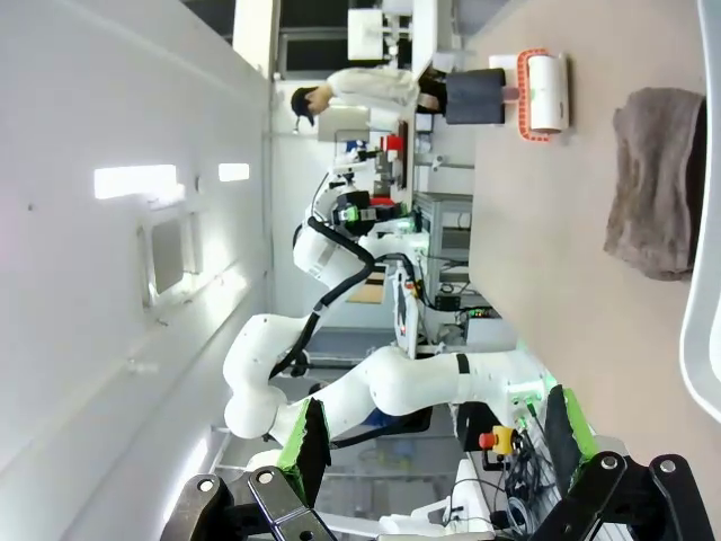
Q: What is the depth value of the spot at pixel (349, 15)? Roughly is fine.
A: Its depth is about 4.1 m.
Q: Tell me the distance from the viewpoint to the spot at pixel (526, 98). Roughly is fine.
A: Approximately 0.5 m.
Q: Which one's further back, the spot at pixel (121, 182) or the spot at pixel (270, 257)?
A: The spot at pixel (270, 257), it's more distant.
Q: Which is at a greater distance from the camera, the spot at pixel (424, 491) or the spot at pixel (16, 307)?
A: Farther: the spot at pixel (424, 491)
